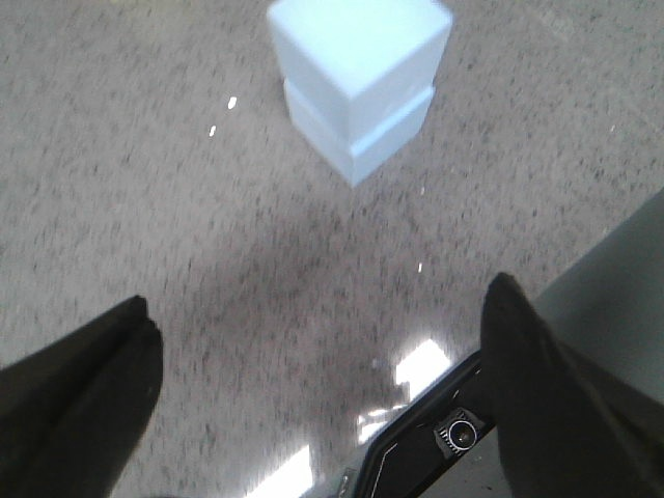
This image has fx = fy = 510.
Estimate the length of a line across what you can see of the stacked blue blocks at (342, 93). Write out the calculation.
Real span ≈ 8.3 cm
Opposite edges: (284, 93), (434, 93)
Span in the image = 434 - 284 = 150 px
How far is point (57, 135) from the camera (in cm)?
33.9
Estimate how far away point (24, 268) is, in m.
0.32
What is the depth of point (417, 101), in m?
0.28
